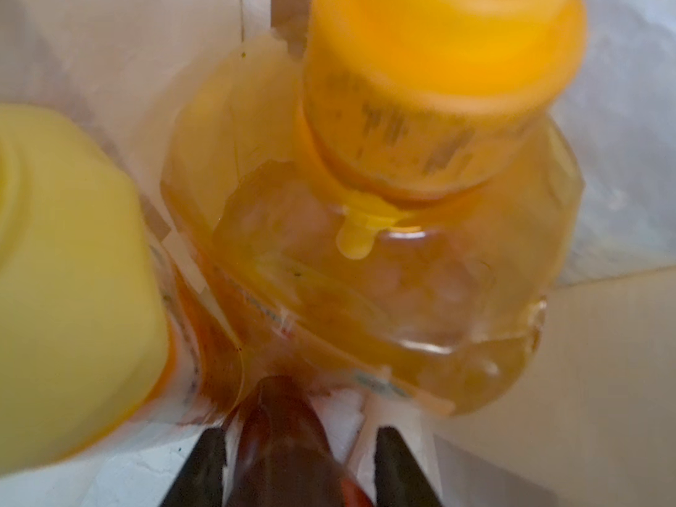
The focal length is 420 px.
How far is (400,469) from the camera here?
0.249ft

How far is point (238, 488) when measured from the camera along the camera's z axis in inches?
3.04

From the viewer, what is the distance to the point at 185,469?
0.241 ft

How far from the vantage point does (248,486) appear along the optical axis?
0.076 metres

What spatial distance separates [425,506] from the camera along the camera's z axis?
68mm

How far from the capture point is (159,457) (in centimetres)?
21.5

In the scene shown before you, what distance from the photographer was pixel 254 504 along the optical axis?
72mm

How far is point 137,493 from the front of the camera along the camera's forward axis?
8.23 inches
